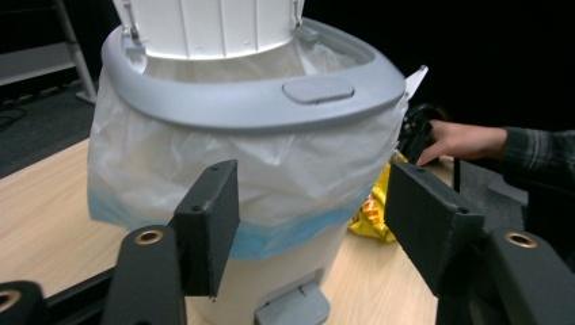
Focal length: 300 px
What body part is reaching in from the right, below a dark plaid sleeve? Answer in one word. Hand
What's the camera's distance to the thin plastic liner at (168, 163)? Seen from the camera, the thin plastic liner at (168, 163) lies at a depth of 0.142 metres.
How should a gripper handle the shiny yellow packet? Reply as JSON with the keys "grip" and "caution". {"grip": "pinch it gently by an edge", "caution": "avoid squeezing hard, as the packet may crush or tear"}
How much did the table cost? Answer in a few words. Can't tell from the photo.
